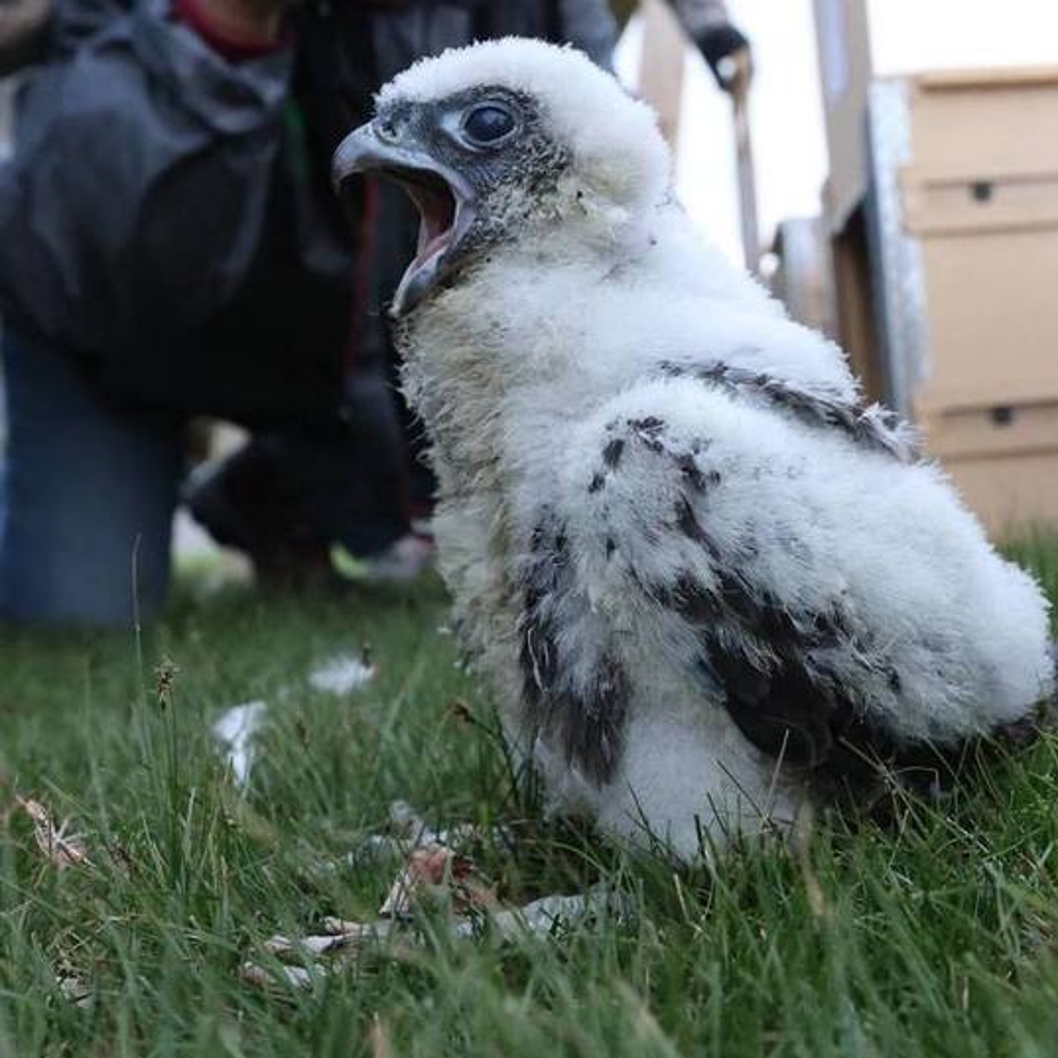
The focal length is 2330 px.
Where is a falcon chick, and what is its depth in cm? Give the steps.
Pixel: (672, 483)
Edge pixels: (406, 75), (867, 791)
Apparent size = √((867 − 406)² + (791 − 75)²) = 852 px
Physical size ≈ 31.0 cm
Distance from the camera = focal length × physical size / apparent size = 2330 × 31.0 / 852 = 84.8 cm
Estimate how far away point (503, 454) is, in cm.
86.0
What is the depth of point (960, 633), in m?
0.843
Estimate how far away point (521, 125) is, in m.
0.876
